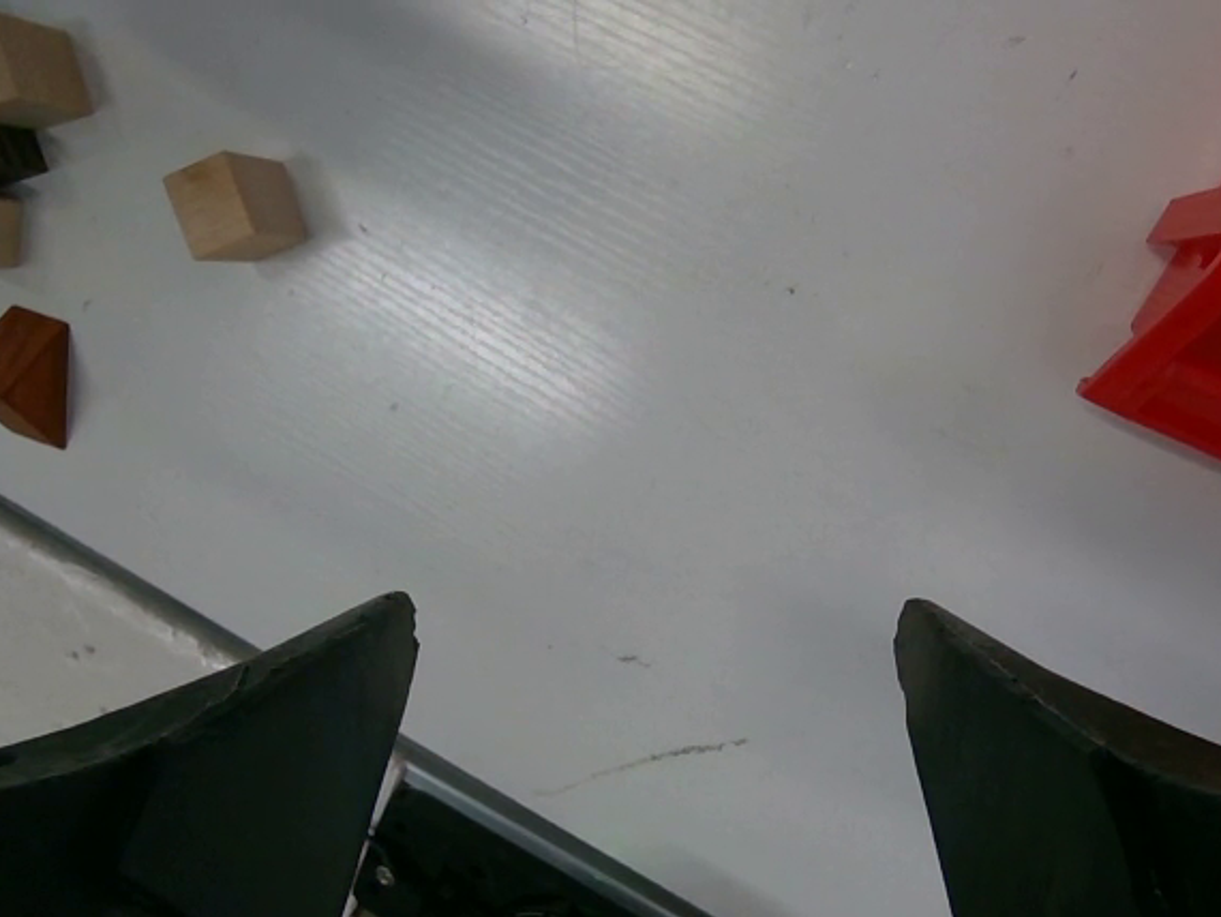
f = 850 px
Were the reddish-brown block at (x=26, y=348) exchanged with an item placed at the very middle of the picture, in which direction, left or right, would the item be carried?
A) left
B) right
A
Suppose a tracker confused the two and placed the reddish-brown block at (x=26, y=348) at the tan cube at (x=234, y=202)'s location. In the image, is its error toward the right or left?
A) right
B) left
A
Suppose the tan cube at (x=234, y=202) gets bumped leftward in the photo. Does that move it toward the centre?
A) no
B) yes
A
In a NumPy image array indexed as img[row, col] with row 0 at the top, is the row index of the tan cube at (x=234, y=202) smaller than that of the reddish-brown block at (x=26, y=348)?
A) yes
B) no
A
Sliding the red bin at (x=1215, y=384) straight sideways out of the frame, which way is the longer trip, right or left?
A) right
B) left
B
